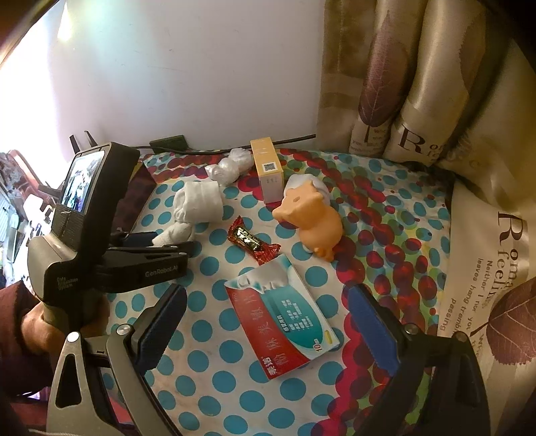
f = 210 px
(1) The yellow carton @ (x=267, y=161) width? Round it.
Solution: roughly 3 centimetres
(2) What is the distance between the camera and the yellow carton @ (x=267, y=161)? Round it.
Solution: roughly 25 centimetres
